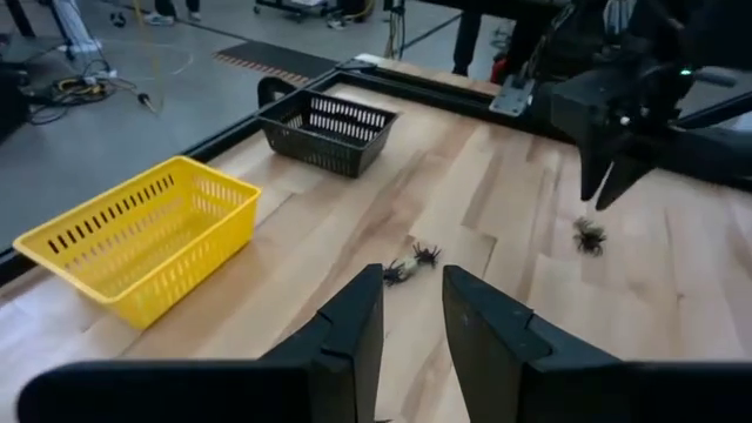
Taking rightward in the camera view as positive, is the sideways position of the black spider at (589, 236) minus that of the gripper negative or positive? positive
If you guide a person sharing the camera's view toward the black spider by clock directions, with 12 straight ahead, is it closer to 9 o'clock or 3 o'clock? 3 o'clock
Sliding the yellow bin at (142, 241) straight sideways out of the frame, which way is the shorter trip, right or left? left
